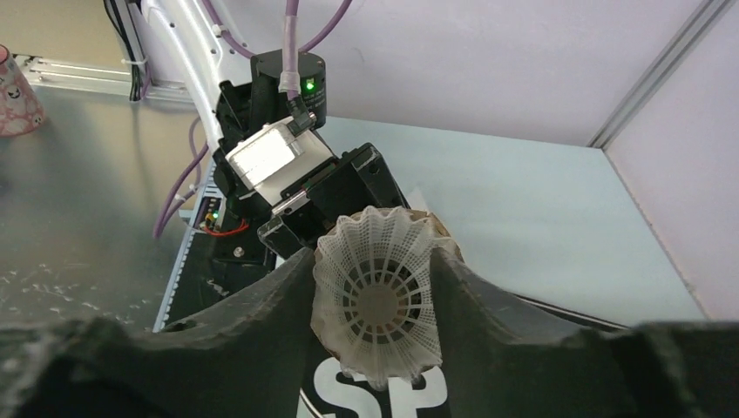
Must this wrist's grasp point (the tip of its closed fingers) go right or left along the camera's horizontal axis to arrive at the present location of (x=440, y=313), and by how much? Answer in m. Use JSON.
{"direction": "right", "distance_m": 0.022}

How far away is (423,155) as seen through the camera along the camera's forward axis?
74.9 centimetres

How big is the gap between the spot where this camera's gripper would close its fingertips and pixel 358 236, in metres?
0.01

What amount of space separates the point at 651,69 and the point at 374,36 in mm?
567

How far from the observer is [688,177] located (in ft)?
2.25

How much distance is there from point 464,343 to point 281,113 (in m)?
0.27

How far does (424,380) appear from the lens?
0.46 m

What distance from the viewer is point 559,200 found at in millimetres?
734

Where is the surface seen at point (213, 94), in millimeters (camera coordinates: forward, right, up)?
(383, -163, 118)

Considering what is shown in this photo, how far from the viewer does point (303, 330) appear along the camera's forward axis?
11.8cm

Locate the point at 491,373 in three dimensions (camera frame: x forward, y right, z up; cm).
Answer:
(6.6, 2.1, -2.9)

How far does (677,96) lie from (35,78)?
1.23m

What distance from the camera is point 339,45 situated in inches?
28.03

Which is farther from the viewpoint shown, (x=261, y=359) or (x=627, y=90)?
(x=627, y=90)

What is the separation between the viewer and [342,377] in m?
0.44

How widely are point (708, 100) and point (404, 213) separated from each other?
0.80 m

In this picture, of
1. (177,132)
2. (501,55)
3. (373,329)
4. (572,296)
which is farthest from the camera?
(501,55)

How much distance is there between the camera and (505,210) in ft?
2.27

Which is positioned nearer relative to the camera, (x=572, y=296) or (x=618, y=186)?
(x=572, y=296)

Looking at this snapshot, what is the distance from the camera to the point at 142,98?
2.353ft

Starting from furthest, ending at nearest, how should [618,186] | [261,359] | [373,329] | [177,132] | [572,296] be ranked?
1. [618,186]
2. [177,132]
3. [572,296]
4. [373,329]
5. [261,359]

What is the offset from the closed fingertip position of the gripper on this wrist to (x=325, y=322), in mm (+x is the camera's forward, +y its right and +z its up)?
(1, -18, -28)

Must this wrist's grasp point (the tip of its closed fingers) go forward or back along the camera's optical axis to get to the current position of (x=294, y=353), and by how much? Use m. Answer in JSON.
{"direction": "back", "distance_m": 0.044}

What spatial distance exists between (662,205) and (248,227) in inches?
30.60

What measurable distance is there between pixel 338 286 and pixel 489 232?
0.54 m

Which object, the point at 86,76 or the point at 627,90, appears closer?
the point at 86,76

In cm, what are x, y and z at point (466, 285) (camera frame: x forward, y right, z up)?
(9.9, 2.5, -2.0)
